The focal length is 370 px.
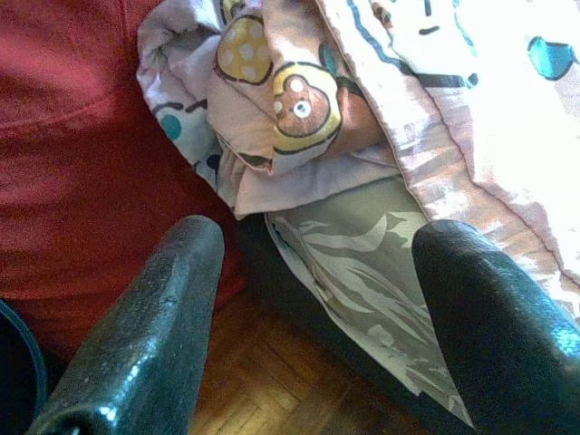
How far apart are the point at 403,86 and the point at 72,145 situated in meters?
0.341

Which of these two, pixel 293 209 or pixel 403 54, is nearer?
pixel 403 54

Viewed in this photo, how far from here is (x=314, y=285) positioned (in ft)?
1.491

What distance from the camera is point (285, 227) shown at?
44.5cm

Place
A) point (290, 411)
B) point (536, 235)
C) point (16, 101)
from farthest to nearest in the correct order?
point (290, 411), point (16, 101), point (536, 235)

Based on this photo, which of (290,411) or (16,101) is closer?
(16,101)

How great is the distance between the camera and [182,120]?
0.367 meters

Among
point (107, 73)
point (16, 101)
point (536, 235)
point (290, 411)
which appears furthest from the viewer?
point (290, 411)

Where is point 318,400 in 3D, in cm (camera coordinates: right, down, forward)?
(4.9, 29.9, 59.4)

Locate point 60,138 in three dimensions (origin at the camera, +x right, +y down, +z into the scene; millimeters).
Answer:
(-236, -82, 375)

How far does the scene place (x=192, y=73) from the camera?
374 millimetres

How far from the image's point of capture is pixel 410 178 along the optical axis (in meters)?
0.304

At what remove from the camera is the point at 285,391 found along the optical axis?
60.5cm

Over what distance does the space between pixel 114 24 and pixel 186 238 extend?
1.245 ft

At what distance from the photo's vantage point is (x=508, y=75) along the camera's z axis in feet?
1.112

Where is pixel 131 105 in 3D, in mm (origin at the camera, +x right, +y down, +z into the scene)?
(-180, -129, 417)

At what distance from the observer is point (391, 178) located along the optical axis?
32.1 centimetres

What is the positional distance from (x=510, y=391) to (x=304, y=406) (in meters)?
0.595

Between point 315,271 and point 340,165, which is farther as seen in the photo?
point 315,271

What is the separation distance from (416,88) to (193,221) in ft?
0.862

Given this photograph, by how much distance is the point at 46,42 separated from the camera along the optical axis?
12.68 inches

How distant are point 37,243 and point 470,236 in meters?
0.478
